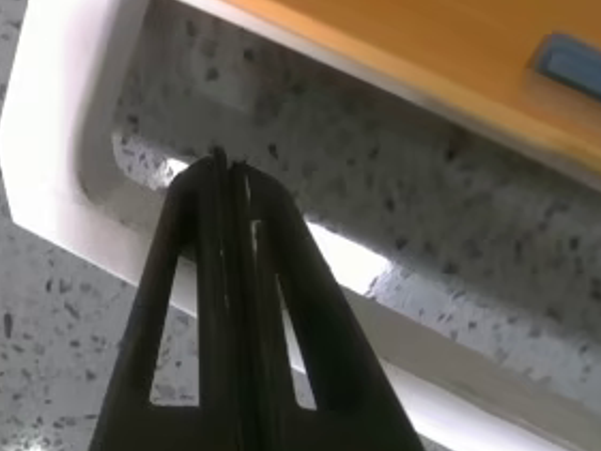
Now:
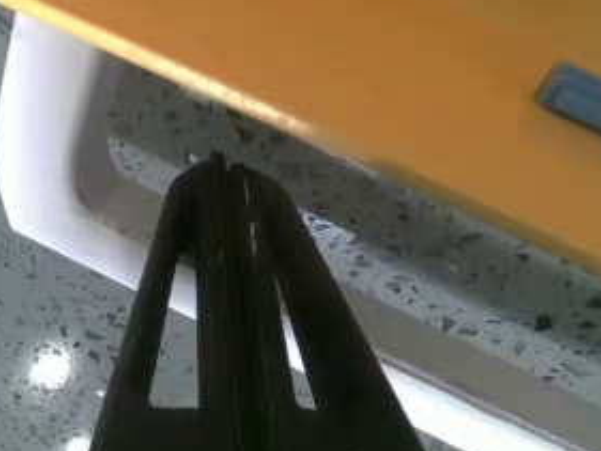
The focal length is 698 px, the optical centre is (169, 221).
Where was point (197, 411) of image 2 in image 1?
on the gripper
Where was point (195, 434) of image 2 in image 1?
on the gripper
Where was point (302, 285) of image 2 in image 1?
on the gripper
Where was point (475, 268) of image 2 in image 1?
out of view
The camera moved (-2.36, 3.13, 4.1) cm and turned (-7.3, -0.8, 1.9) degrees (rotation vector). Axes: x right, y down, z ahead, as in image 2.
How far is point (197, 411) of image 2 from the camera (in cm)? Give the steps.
Same point in image 1: it moves with the camera, so can't triangulate
Estimated depth ≈ 7.8 cm
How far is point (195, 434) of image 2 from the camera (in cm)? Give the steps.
Same point in image 1: it moves with the camera, so can't triangulate
Estimated depth ≈ 7.5 cm
